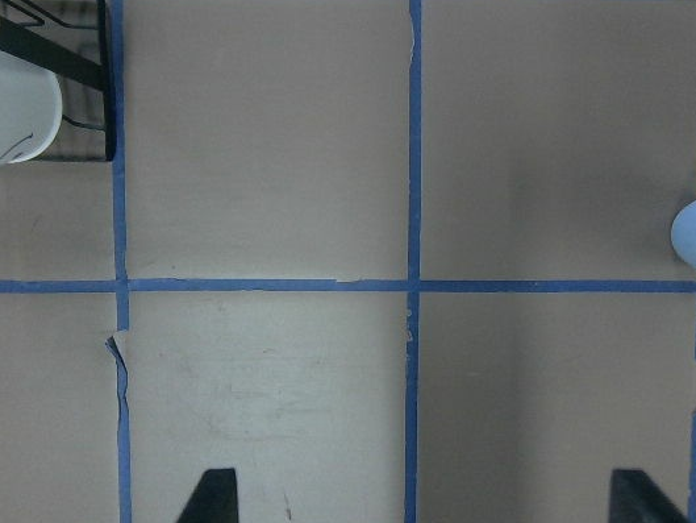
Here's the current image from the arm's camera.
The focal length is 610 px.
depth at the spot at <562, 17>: 48.7 cm
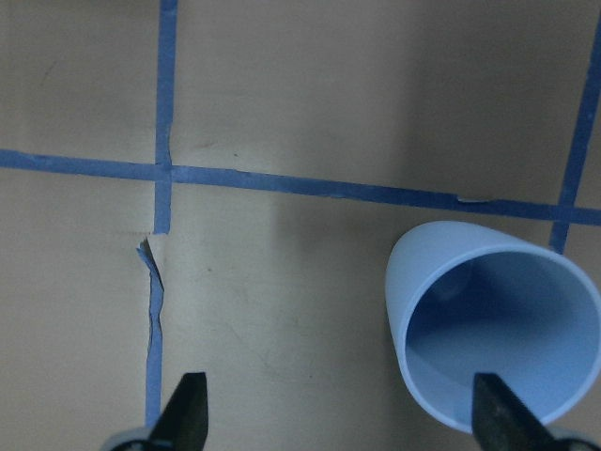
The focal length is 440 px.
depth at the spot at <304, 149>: 25.7 cm
